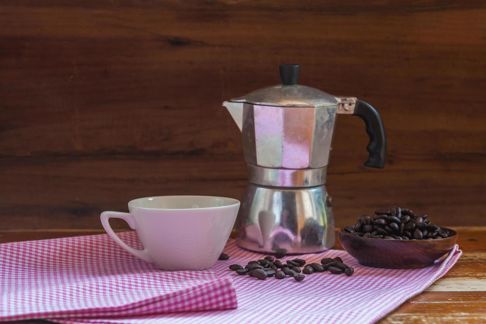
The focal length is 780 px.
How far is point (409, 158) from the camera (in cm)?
83.6
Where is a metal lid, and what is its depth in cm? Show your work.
Position in the image: (289, 92)
Edges: (231, 99), (339, 100)
Size in the image = √((339 - 231)² + (100 - 99)²) = 108 px
Actual size ≈ 9.5 cm
Distance from the camera = focal length · actual size / size in the image = 780 · 9.5 / 108 = 68.6 cm
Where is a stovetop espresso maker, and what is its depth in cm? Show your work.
Position in the image: (293, 163)
Edges: (277, 250), (299, 65)
Size in the image = √((299 - 277)² + (250 - 65)²) = 186 px
Actual size ≈ 16.7 cm
Distance from the camera = focal length · actual size / size in the image = 780 · 16.7 / 186 = 70.0 cm
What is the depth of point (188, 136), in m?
0.82
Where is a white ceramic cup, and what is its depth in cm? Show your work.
Position in the image: (178, 229)
Edges: (105, 229), (232, 227)
Size in the image = √((232 - 105)² + (229 - 227)²) = 127 px
Actual size ≈ 10.1 cm
Distance from the camera = focal length · actual size / size in the image = 780 · 10.1 / 127 = 62.0 cm
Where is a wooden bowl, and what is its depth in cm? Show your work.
Position in the image: (396, 250)
Edges: (343, 247), (448, 250)
Size in the image = √((448 - 343)² + (250 - 247)²) = 105 px
Actual size ≈ 8.6 cm
Distance from the camera = focal length · actual size / size in the image = 780 · 8.6 / 105 = 63.9 cm
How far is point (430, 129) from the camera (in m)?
0.83
